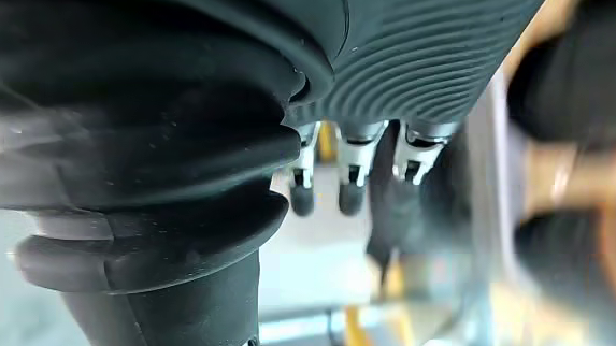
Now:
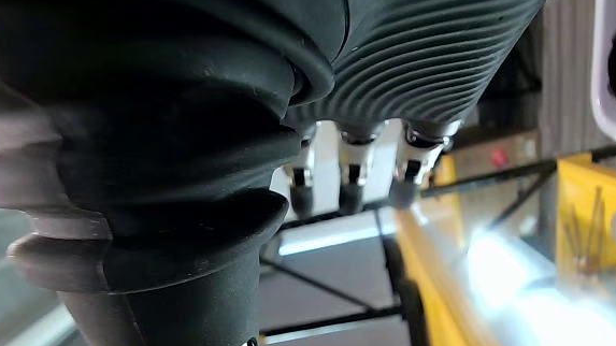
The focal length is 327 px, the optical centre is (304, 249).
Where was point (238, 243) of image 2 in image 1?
on the gripper
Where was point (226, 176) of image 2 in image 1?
on the gripper
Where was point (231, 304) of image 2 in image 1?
on the gripper
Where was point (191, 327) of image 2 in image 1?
on the gripper
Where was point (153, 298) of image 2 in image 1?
on the gripper
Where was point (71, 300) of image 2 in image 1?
on the gripper
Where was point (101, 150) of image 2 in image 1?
on the gripper
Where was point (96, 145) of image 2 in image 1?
on the gripper
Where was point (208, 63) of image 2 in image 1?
on the gripper
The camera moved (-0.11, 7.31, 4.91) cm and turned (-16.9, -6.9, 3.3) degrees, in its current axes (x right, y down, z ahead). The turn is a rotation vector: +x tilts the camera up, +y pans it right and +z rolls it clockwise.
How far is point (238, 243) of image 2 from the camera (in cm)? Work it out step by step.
Match in image 1: it moves with the camera, so can't triangulate
Depth by eye ≈ 6.7 cm
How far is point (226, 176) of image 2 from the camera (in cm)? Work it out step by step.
Match in image 1: it moves with the camera, so can't triangulate
Depth by eye ≈ 6.2 cm
